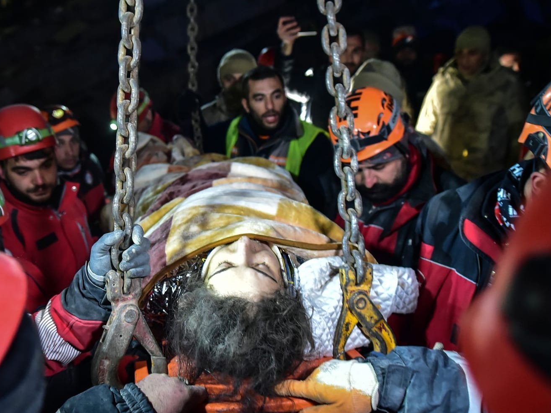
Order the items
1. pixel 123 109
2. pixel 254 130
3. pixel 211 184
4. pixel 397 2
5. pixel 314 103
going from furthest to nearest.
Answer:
pixel 397 2
pixel 314 103
pixel 254 130
pixel 211 184
pixel 123 109

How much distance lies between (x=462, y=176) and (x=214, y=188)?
3904 mm

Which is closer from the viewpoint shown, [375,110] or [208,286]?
[208,286]

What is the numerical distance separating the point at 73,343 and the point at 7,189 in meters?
2.05

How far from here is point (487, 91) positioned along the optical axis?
20.1 feet

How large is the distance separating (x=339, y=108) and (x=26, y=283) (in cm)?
144

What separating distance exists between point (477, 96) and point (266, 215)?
4.17 metres

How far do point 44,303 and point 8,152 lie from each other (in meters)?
1.42

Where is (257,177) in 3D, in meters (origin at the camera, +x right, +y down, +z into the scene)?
(-0.14, -0.22, 3.64)

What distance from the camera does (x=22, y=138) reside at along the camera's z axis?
3667 millimetres

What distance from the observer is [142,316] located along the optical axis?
216 cm

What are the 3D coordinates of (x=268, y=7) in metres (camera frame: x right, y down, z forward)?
(-0.16, -4.18, 10.27)

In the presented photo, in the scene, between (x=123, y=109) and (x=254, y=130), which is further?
(x=254, y=130)

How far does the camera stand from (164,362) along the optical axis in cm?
222

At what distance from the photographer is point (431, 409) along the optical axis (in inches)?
76.1

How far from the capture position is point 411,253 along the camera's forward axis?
3.22 meters

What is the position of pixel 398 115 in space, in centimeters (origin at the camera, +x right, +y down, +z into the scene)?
(91, -68, 373)

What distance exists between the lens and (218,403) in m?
2.13

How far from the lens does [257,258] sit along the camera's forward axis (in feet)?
8.95

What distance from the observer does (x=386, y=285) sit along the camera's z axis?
252cm

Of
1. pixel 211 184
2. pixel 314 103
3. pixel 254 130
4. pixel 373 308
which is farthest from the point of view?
pixel 314 103

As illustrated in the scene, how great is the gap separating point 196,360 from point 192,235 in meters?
0.77

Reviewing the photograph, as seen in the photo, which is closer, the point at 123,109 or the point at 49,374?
the point at 123,109
